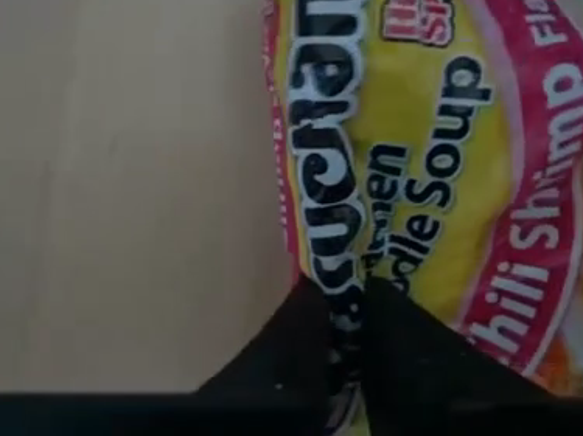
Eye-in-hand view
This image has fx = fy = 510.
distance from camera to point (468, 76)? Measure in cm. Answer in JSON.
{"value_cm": 9.5}
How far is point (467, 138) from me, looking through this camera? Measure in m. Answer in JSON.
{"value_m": 0.098}
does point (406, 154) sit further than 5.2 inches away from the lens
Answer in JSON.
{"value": false}
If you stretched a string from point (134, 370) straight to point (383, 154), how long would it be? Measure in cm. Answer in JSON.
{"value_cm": 7.2}
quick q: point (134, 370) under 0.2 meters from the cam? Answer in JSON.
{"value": true}
